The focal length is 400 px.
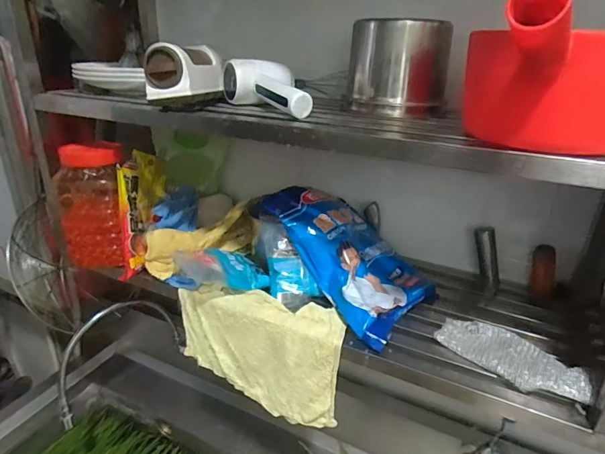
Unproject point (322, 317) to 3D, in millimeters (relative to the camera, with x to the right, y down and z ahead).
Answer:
(30, 136, 609)

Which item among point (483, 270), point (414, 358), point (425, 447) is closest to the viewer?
point (414, 358)

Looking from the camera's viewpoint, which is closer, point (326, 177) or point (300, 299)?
point (300, 299)

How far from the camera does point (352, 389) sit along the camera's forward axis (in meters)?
0.97

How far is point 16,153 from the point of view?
0.96 metres

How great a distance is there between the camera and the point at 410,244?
3.245 feet

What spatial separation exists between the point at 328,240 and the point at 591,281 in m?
0.42

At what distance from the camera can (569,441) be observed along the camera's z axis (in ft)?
2.73

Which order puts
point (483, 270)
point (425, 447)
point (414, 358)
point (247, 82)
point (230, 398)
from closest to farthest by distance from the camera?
1. point (414, 358)
2. point (247, 82)
3. point (483, 270)
4. point (425, 447)
5. point (230, 398)

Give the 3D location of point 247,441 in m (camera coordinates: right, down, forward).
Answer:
(-0.135, 0.527, 0.995)

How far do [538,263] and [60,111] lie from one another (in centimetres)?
90.8

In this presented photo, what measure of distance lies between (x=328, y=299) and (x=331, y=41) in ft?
1.73

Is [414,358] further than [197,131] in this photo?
No

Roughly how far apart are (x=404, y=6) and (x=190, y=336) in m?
0.74

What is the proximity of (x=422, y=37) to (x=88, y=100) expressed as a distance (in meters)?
0.68

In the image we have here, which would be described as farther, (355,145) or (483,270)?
(355,145)

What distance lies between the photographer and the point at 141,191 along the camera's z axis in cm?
77.3

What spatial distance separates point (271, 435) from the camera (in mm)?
1001

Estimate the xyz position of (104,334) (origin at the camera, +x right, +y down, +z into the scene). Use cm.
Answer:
(-57.6, 31.1, 117.4)

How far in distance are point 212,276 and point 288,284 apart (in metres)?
0.13

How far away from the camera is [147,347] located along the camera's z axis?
1.27m

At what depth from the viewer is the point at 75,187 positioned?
706 mm

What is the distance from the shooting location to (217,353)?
67.4 cm
